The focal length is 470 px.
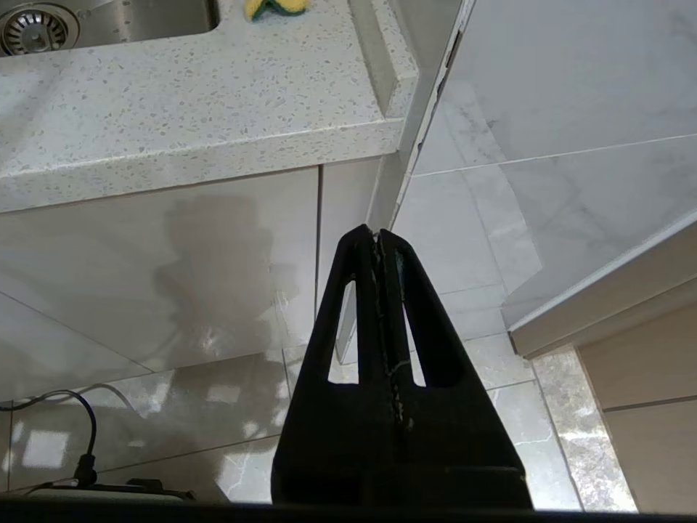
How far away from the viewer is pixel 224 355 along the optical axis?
0.954 meters

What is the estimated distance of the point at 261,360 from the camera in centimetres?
100.0

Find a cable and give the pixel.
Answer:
(10, 407)

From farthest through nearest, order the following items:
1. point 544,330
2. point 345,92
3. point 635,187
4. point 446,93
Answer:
point 544,330
point 635,187
point 345,92
point 446,93

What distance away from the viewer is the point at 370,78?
0.328 m

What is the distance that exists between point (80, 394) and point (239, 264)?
0.673 meters

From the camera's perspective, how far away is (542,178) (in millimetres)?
414

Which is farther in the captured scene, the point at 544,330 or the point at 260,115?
the point at 544,330

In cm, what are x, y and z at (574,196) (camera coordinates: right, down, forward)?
(22.1, -6.4, 46.7)

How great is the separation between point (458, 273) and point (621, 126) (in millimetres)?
298

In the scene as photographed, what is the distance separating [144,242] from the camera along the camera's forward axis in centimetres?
43.9

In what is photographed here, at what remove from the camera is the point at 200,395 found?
97.6 centimetres

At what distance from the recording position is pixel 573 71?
0.933 feet

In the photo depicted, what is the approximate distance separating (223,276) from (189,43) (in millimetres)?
288

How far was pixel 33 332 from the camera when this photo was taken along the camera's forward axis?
61.0cm

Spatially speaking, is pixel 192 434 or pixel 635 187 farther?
pixel 192 434

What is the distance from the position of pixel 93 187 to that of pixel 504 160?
301mm

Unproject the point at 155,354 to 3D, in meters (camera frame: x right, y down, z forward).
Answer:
(-0.348, 0.167, 0.833)
